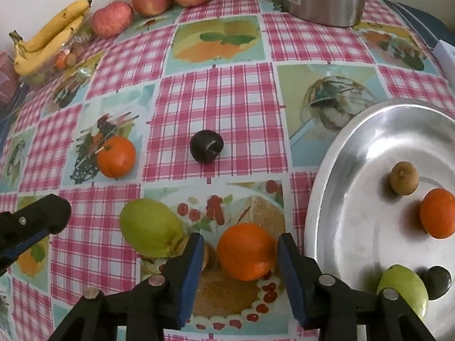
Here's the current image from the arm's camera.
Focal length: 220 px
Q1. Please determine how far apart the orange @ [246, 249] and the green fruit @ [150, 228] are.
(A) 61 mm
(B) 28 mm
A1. A

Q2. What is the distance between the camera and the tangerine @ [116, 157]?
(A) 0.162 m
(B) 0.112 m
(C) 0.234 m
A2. A

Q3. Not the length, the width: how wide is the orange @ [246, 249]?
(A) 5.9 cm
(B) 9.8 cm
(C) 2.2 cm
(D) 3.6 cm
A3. D

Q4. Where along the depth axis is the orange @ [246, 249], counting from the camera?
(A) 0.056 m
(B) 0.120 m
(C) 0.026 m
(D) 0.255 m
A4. B

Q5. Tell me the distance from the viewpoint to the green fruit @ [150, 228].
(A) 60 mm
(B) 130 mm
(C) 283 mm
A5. B

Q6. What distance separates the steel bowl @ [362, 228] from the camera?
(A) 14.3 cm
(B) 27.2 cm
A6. A

